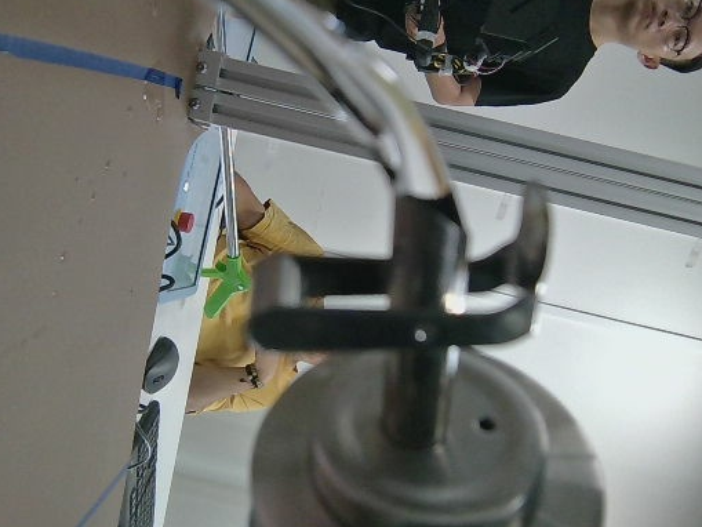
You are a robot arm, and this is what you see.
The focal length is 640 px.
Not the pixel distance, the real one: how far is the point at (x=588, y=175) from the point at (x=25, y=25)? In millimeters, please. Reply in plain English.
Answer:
A string stretched from the point at (x=588, y=175) to the point at (x=25, y=25) would measure 459 millimeters.
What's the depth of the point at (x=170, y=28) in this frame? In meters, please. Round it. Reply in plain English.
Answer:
From the lens, the point at (x=170, y=28) is about 0.50 meters away.
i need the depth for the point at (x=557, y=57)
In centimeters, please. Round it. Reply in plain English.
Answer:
The point at (x=557, y=57) has a depth from the camera of 150 centimeters.
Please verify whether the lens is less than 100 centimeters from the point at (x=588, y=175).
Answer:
Yes.
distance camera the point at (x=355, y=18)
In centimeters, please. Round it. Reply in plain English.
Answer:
The point at (x=355, y=18) sits 151 centimeters from the camera.
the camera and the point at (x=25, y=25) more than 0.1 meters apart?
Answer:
Yes.
